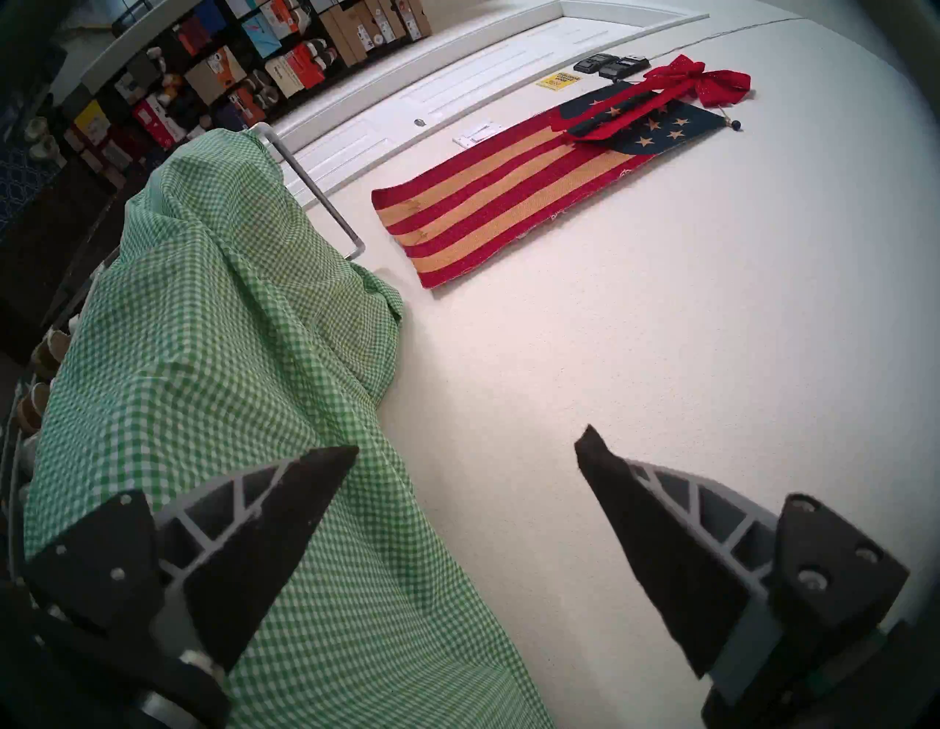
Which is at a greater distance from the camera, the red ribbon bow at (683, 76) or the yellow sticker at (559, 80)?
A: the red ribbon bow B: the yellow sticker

B

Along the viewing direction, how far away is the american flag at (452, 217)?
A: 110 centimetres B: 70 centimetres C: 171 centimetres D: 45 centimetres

B

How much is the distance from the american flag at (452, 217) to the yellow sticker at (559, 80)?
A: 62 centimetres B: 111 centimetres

A

